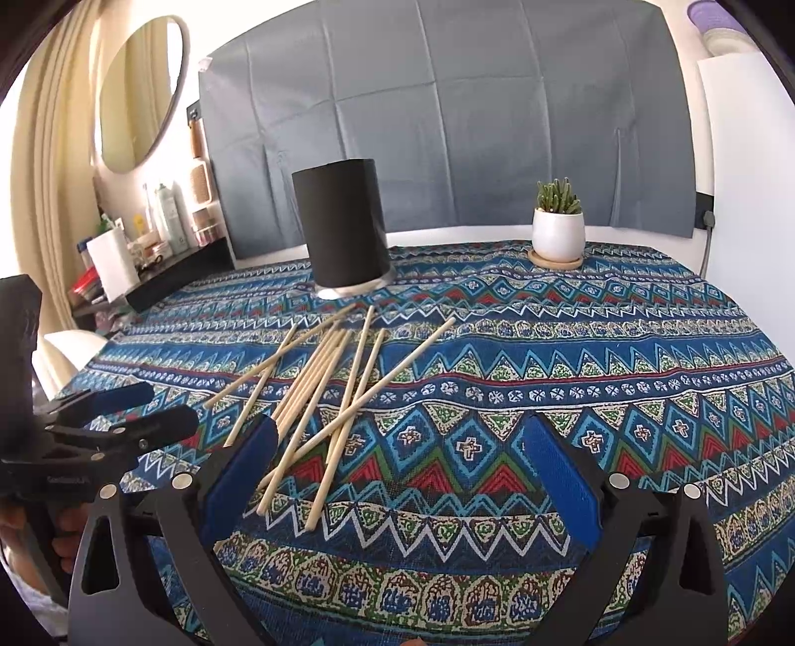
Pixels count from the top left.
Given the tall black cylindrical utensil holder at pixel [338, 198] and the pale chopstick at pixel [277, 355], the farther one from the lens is the tall black cylindrical utensil holder.
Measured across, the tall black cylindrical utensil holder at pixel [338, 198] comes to 9.9 cm.
